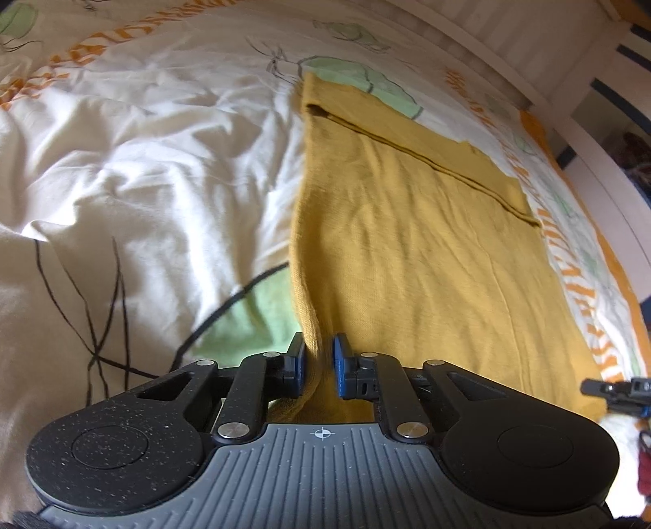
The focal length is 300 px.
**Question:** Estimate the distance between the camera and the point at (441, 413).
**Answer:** 7.2cm.

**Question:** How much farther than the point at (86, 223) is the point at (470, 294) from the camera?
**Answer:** 10.9cm.

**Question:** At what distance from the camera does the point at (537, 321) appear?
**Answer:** 24.6cm.

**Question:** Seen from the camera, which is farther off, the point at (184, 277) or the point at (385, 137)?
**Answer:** The point at (385, 137).

